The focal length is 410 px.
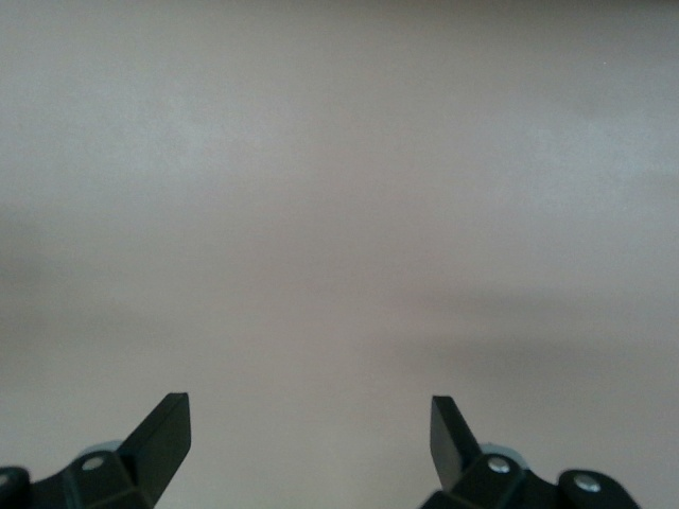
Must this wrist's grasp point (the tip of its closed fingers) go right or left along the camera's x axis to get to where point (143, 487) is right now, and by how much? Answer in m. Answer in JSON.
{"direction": "left", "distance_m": 0.046}

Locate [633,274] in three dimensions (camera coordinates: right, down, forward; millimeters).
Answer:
(403, 25, 562)

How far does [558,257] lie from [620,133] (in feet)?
0.591

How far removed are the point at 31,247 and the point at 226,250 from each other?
0.272 meters

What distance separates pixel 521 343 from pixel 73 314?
0.632 m

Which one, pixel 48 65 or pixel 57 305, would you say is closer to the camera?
pixel 48 65

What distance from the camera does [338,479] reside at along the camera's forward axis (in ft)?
1.981

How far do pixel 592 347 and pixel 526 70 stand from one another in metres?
0.390

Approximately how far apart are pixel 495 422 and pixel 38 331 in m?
0.668

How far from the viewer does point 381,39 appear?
523 millimetres

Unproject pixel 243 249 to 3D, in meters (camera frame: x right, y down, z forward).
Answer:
(-0.135, -0.009, 0.560)

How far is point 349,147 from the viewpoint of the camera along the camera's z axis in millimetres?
542

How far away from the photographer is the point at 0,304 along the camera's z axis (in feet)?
1.879

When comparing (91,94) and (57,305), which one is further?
(57,305)

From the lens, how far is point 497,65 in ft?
1.728

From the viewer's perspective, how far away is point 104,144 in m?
0.542

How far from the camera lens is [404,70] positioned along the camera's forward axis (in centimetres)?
52.8

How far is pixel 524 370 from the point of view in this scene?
1.905 feet

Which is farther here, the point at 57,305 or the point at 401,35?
the point at 57,305

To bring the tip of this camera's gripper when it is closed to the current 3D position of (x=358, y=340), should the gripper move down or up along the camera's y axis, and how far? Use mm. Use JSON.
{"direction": "down", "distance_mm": 59}

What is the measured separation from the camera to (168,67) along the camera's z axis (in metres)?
0.529

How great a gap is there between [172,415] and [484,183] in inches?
19.81

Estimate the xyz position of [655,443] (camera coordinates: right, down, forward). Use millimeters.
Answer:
(455, 273, 592)

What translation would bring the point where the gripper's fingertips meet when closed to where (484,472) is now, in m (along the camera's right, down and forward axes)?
(0.046, -0.006, -0.062)

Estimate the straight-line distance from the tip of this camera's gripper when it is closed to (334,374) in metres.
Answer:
0.433
